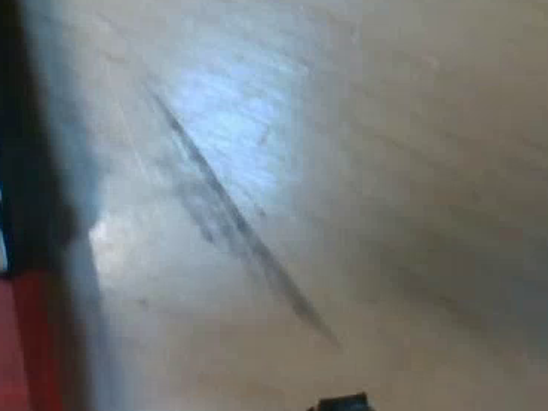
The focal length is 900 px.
depth from camera for pixel (288, 260) Answer: 20.8 centimetres
From this vantage point, how far off is pixel (107, 267)? Answer: 21.3 centimetres
Could you estimate how far pixel (386, 227) is from the camera? Answer: 20.4 centimetres
Compute the norm of the vector from pixel (386, 227) to pixel (449, 371). Answer: 3.7 centimetres
What's the camera depth reading for pixel (146, 144)? Answer: 20.7 centimetres
Where along the depth axis is pixel (449, 371), counting from the camera? Answer: 20.7 centimetres
Can you tell how far pixel (173, 220) is from the camera? Answer: 20.9 centimetres
Roughly how far is pixel (107, 267) from pixel (397, 60) in the actual scene? Answer: 8.1 centimetres
